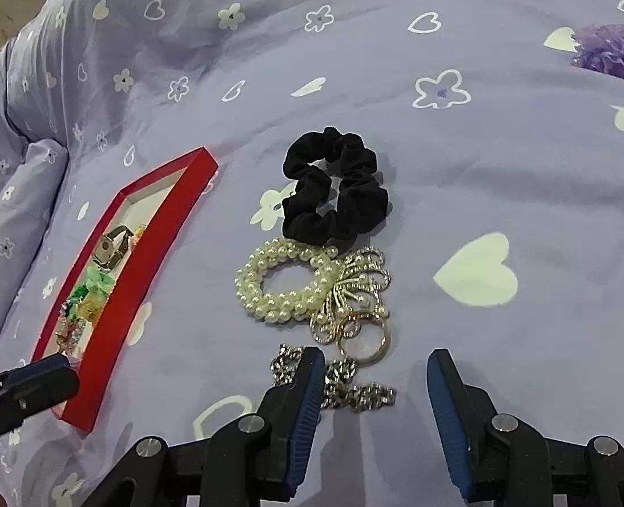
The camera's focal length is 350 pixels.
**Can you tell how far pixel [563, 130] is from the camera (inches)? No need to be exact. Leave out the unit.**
6

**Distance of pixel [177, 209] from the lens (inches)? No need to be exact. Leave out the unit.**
12

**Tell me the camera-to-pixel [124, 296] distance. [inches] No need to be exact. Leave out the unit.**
10

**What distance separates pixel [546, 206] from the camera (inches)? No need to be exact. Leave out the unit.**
5

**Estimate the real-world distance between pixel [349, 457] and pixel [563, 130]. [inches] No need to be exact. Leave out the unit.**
8

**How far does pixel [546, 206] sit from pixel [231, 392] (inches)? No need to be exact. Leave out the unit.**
7

